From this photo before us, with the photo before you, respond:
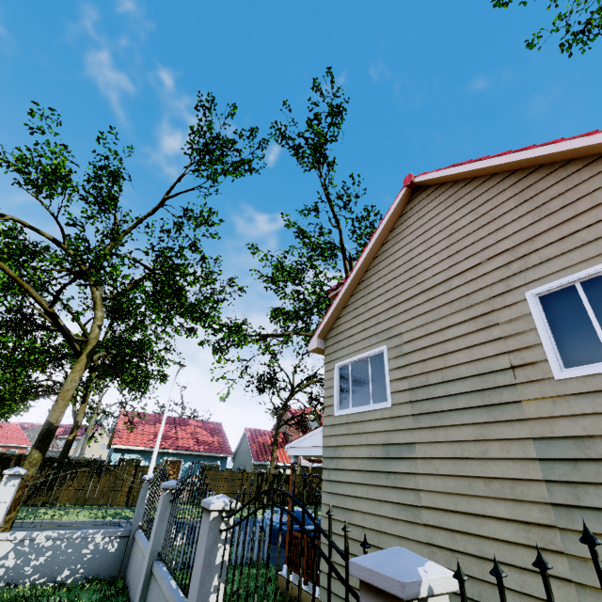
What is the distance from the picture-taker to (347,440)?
724 cm

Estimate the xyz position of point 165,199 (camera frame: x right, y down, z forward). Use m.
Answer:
(-6.29, -4.68, 13.93)

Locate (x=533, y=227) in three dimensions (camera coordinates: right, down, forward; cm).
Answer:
(388, -123, 501)

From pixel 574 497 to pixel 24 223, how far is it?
20.3m

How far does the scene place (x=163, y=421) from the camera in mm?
20844

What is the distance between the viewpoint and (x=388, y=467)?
19.8 ft

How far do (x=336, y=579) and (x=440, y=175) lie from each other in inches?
356

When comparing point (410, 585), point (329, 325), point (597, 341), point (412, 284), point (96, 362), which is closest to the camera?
point (410, 585)

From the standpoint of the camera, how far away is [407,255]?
7387 mm

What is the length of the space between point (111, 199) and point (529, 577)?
16.6m

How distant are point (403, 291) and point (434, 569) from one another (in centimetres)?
596

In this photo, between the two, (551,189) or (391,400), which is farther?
(391,400)

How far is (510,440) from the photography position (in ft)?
14.4

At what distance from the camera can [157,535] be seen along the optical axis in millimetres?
6246

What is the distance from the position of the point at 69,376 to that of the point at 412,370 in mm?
12324

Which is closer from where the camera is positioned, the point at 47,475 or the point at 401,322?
the point at 401,322

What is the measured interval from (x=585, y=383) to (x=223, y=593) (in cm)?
511

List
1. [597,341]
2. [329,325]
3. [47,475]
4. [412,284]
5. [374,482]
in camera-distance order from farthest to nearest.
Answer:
[47,475] → [329,325] → [412,284] → [374,482] → [597,341]

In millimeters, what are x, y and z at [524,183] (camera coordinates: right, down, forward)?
(3986, -2090, 5371)

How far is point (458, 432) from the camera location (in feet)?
16.6

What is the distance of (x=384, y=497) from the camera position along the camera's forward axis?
5.90 metres

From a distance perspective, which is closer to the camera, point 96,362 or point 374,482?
point 374,482

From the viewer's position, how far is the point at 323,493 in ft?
24.3
